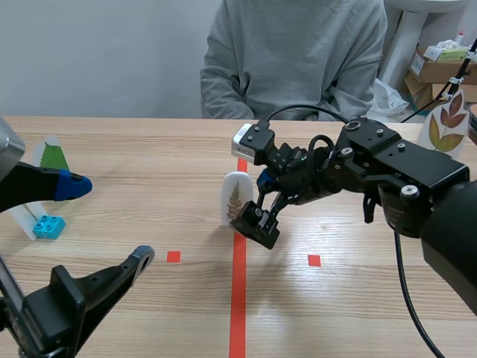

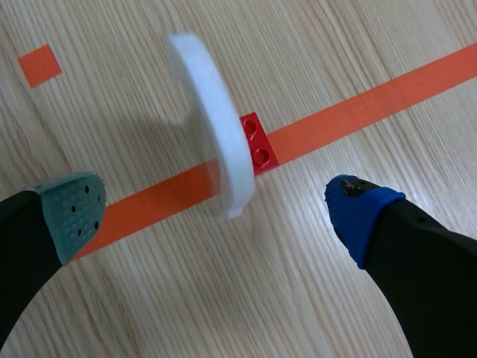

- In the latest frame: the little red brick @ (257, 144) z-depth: 18 cm.
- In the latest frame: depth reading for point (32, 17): 18 cm.
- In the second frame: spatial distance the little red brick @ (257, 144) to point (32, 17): 16 cm.
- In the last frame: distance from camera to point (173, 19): 18 cm.
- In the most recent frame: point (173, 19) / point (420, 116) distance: 17 cm.
